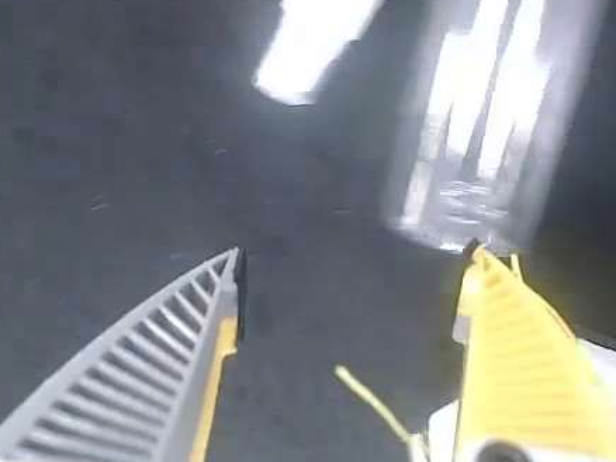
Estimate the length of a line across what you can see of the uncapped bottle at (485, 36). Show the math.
Actual size ≈ 5.3 cm
Opposite edges: (425, 19), (587, 66)
Size in pixels = √((587 − 425)² + (66 − 19)²) = 169 px
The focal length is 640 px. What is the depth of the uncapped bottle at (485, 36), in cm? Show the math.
Depth = focal length × actual size / size in pixels = 640 × 5.3 / 169 = 20.1 cm
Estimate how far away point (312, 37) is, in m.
0.213
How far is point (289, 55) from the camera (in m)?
0.216
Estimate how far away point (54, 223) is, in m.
0.245
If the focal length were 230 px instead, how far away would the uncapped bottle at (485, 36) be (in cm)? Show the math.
Depth = focal length × actual size / size in pixels = 230 × 5.3 / 169 = 7.2 cm
